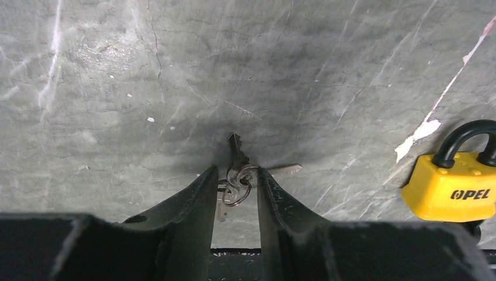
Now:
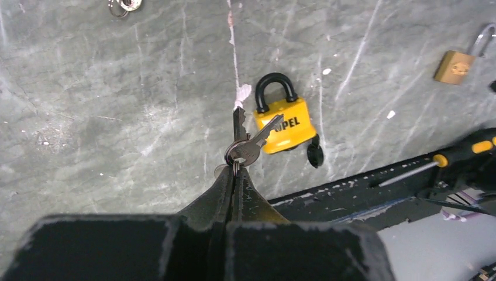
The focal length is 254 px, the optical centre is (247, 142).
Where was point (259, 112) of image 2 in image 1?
[438, 164]
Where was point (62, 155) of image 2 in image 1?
[164, 140]
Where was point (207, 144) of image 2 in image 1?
[341, 176]
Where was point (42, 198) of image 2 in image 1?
[115, 182]
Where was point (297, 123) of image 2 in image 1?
[484, 197]
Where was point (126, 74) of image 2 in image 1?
[304, 59]
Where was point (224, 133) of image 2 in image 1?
[368, 169]
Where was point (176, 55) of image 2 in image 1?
[384, 55]
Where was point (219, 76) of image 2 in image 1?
[413, 101]
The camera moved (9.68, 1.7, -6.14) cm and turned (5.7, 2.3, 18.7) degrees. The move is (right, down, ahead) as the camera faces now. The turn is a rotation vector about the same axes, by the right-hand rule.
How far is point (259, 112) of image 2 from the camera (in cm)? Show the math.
In image 1: (438, 164)
Lens distortion: small
Corrected for the turn = (438, 164) rotated by (-5.7, -2.3, -18.7) degrees = (424, 129)
Shift in x = 424 - 259 = 165 px
Pixels from centre = 424 - 247 = 177 px
Depth = (focal length × move right - pixels from centre × move ahead) / shift = (254 × 9.68 - 177 × (-6.14)) / 165 = (2458.72 - (-1086.78)) / 165 = 3545.5 / 165 = 21.5 cm
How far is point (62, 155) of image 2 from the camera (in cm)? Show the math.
In image 1: (164, 140)
Lens distortion: small
Corrected for the turn = (164, 140) rotated by (-5.7, -2.3, -18.7) degrees = (160, 194)
Shift in x = 160 - 62 = 98 px
Pixels from centre = 160 - 247 = -87 px
Depth = (focal length × move right - pixels from centre × move ahead) / shift = (254 × 9.68 - (-87) × (-6.14)) / 98 = (2458.72 - 534.18) / 98 = 1924.54 / 98 = 19.6 cm
